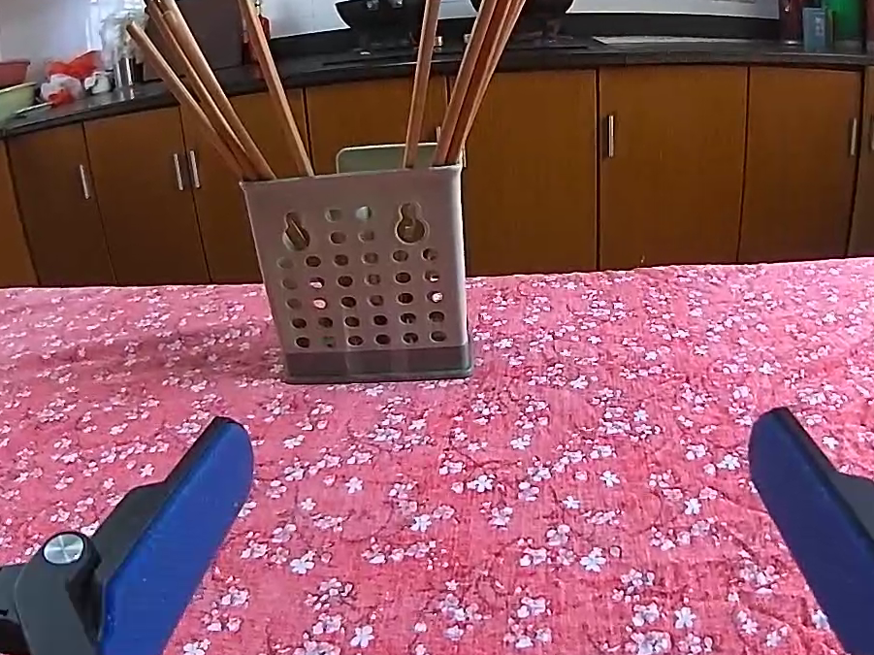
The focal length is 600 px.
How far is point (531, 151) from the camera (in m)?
1.498
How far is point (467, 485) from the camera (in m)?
0.282
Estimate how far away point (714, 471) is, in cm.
28.0
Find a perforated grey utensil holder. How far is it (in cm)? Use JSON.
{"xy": [360, 252], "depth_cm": 34.3}
